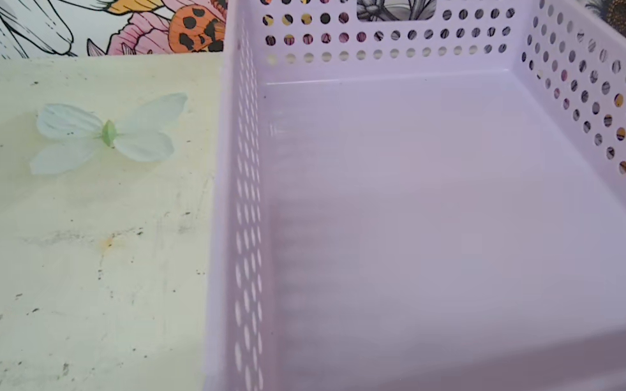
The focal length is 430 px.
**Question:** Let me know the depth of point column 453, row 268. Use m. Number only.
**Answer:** 0.237

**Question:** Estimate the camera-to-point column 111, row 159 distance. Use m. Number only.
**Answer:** 0.321

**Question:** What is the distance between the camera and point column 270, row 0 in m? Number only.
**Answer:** 0.338

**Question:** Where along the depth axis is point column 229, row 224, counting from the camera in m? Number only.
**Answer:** 0.163

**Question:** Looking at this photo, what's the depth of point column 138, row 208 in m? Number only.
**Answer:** 0.287

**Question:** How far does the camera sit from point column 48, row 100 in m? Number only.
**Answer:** 0.374

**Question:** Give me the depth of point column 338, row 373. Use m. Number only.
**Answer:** 0.202

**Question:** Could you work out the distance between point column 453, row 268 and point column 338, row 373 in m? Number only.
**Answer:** 0.085

